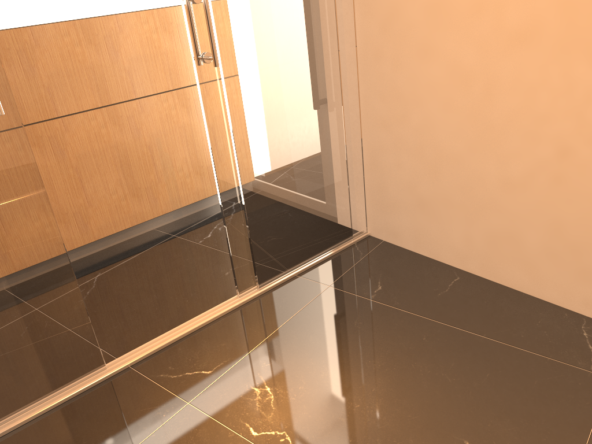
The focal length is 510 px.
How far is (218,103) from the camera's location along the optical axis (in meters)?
2.35

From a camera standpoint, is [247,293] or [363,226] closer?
[247,293]

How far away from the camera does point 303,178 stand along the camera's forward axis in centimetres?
278

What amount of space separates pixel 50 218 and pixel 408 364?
1573mm

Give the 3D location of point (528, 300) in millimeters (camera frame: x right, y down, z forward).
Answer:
(1120, 381, 2474)

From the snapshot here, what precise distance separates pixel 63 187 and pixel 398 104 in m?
2.08

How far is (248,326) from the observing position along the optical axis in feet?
8.32

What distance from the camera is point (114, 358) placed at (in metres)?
2.43

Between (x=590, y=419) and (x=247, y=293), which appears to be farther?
(x=247, y=293)

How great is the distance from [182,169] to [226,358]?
1.76 metres

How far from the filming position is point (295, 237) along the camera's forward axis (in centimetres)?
286

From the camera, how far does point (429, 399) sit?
78.1 inches

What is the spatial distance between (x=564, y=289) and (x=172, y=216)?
8.56 feet

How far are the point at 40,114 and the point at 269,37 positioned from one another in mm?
1504

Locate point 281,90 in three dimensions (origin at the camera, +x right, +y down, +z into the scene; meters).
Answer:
(-0.07, -0.65, 2.53)

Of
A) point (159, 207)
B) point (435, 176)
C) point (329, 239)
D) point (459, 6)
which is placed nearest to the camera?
point (459, 6)

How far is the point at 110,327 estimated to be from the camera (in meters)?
2.66

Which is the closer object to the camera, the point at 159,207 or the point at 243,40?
the point at 243,40

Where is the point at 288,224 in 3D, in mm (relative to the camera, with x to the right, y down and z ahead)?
(-39, 11, 2797)

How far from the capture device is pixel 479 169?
8.13 feet

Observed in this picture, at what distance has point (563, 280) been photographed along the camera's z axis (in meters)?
2.35

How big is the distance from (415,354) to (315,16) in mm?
1680

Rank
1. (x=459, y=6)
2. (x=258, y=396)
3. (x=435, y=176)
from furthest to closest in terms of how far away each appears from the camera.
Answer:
1. (x=435, y=176)
2. (x=459, y=6)
3. (x=258, y=396)
